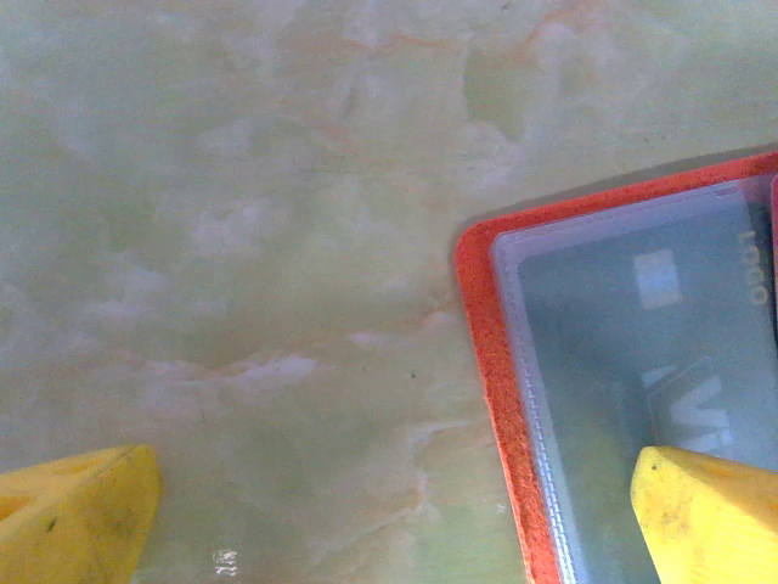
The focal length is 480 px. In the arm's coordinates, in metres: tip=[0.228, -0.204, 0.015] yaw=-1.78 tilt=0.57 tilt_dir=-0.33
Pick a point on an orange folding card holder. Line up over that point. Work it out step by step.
Orange folding card holder: pixel (477, 276)
Where the gripper would land: (393, 436)
Error right in the picture: about 0.017 m
Error up in the picture: about 0.033 m
Picture right, in the arm's axes = (cos(yaw), sin(yaw)) = (cos(-1.78), sin(-1.78)) = (-0.208, -0.978)
Picture up, in the arm's axes = (-sin(yaw), cos(yaw)) = (0.978, -0.208)
Move = error right * picture right + error up * picture up = 0.017 * (-0.208, -0.978) + 0.033 * (0.978, -0.208) = (0.029, -0.023) m
Target = tip + move = (0.228, -0.204) + (0.029, -0.023) = (0.257, -0.227) m
Distance to move = sqrt(0.029^2 + (-0.023)^2) = 0.037 m
Lined up to begin with (within 0.02 m)? 0.037 >= 0.02, so no
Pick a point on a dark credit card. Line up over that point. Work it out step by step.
Dark credit card: pixel (638, 307)
Where the gripper would land: (393, 436)
Error right in the picture: about 0.051 m
Error up in the picture: about 0.027 m
Picture right, in the arm's axes = (cos(yaw), sin(yaw)) = (cos(-1.78), sin(-1.78)) = (-0.208, -0.978)
Picture up, in the arm's axes = (-sin(yaw), cos(yaw)) = (0.978, -0.208)
Move = error right * picture right + error up * picture up = 0.051 * (-0.208, -0.978) + 0.027 * (0.978, -0.208) = (0.016, -0.055) m
Target = tip + move = (0.228, -0.204) + (0.016, -0.055) = (0.244, -0.259) m
Distance to move = sqrt(0.016^2 + (-0.055)^2) = 0.057 m
Lined up to begin with (within 0.02 m)? 0.057 >= 0.02, so no
